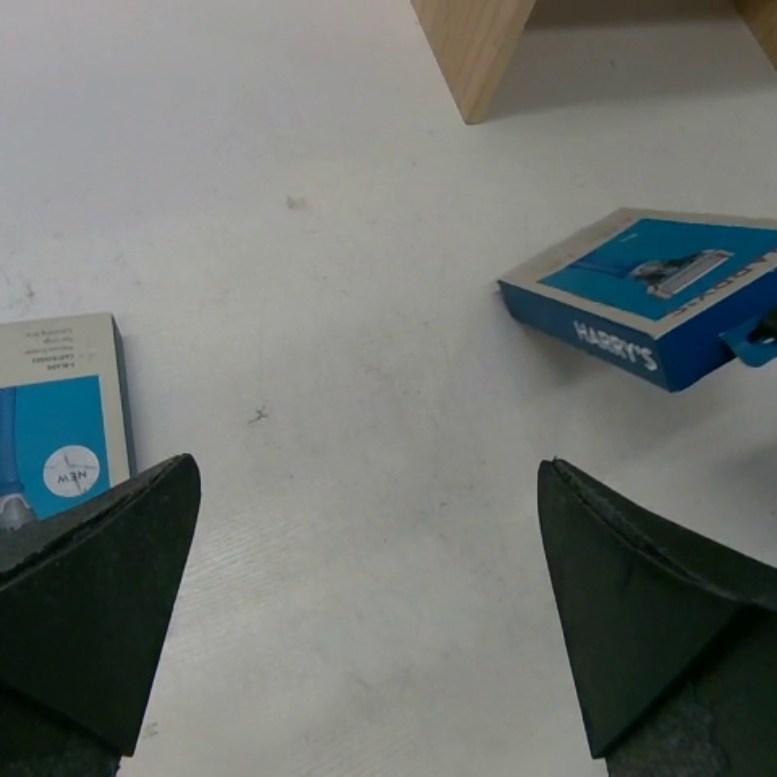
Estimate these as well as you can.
The distance from the fingertips to the round white badge is 258 millimetres.
The picture puts the blue pack at (x=662, y=292) at a depth of 333 millimetres.
Compared with the fingertips, the blue pack at (x=662, y=292) sits off to the side by 145 millimetres to the right.
